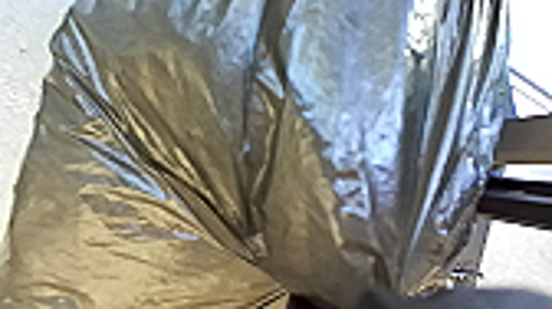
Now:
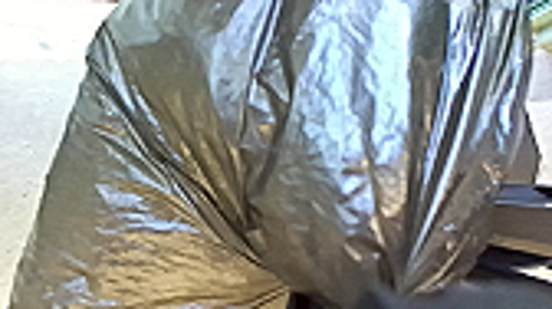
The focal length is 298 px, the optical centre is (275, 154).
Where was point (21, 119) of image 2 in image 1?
out of view
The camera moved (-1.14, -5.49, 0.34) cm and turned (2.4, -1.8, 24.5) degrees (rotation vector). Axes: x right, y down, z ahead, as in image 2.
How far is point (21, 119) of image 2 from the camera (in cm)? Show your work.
Same point in image 1: out of view, so can't triangulate
Depth ≈ 59.7 cm
